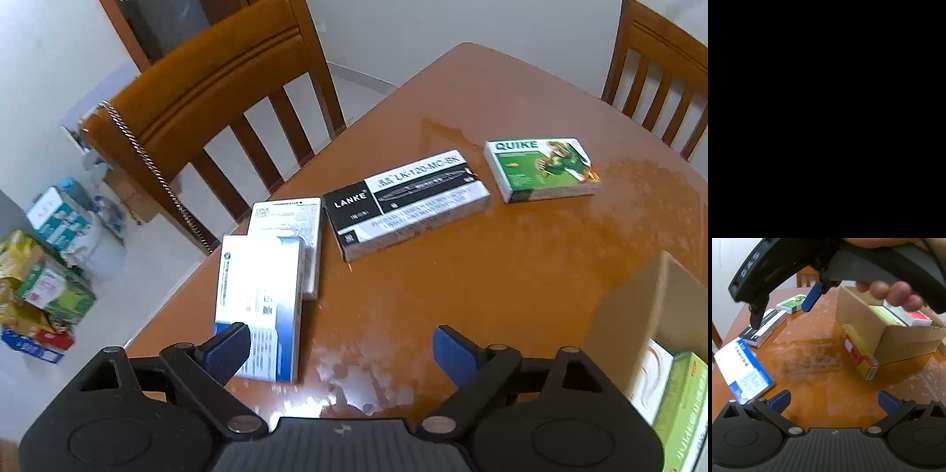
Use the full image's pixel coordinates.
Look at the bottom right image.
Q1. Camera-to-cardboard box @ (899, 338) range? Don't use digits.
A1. Twenty-four centimetres

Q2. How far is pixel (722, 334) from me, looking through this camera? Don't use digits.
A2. One hundred twenty-three centimetres

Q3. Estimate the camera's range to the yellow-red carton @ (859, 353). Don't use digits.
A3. Twenty-seven centimetres

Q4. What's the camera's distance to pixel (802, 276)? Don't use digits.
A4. One hundred three centimetres

